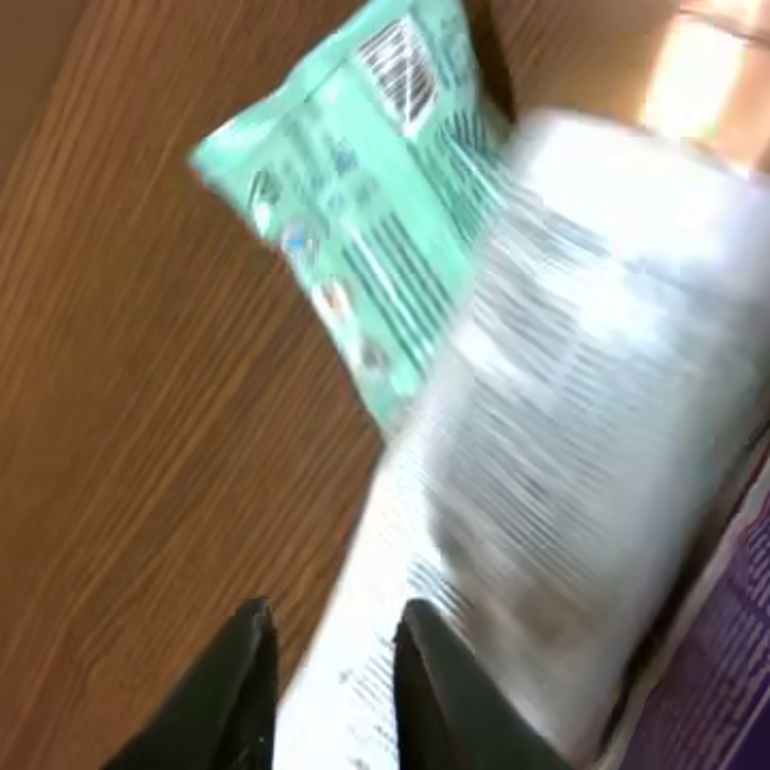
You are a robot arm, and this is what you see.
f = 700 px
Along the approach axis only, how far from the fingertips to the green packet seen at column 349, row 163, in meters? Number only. 0.123
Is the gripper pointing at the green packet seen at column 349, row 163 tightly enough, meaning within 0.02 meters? No
